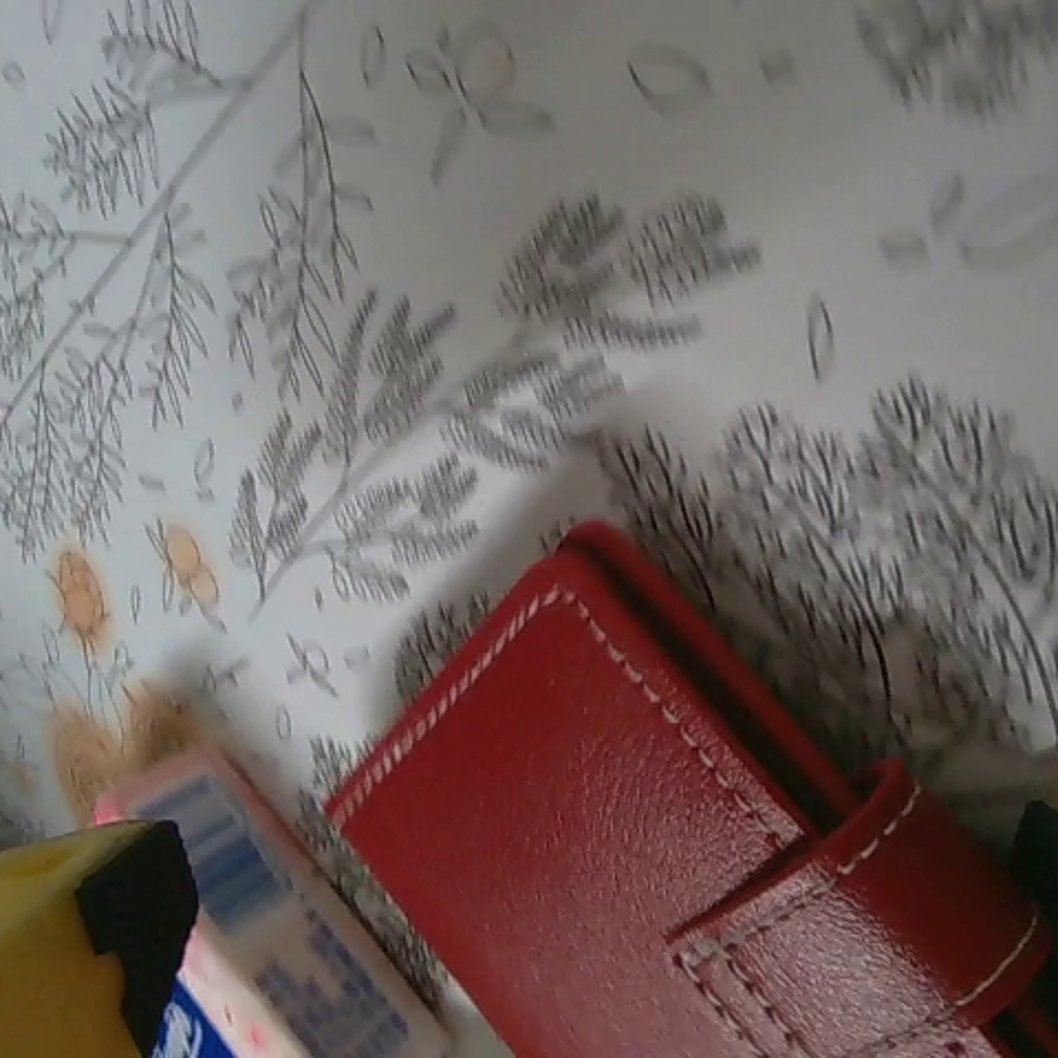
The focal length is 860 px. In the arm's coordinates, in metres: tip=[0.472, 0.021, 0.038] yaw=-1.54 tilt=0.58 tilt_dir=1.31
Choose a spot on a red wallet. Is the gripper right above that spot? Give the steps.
Red wallet: pixel (609, 838)
Going straight down, the gripper lands at: (631, 827)
Offset right in the picture ≈ -0.002 m
Offset up in the picture ≈ -0.003 m
Picture right, in the arm's axes = (cos(yaw), sin(yaw)) = (cos(-1.54), sin(-1.54)) = (0.031, -1.000)
Picture up, in the arm's axes = (-sin(yaw), cos(yaw)) = (1.000, 0.031)
Move = offset right × picture right + offset up × picture up = -0.002 × (0.031, -1.000) + (-0.003) × (1.000, 0.031) = (-0.003, 0.002) m
Goal = tip + move = (0.472, 0.021) + (-0.003, 0.002) = (0.469, 0.023) m
Length of the move = √((-0.003)² + 0.002²) = 0.004 m
Lined up (within 0.02 m)? 0.004 < 0.02, so yes
